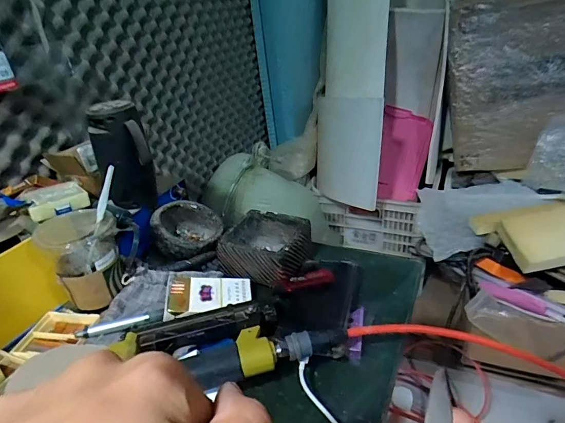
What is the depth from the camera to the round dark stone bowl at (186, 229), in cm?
61.2
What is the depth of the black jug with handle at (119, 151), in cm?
57.0
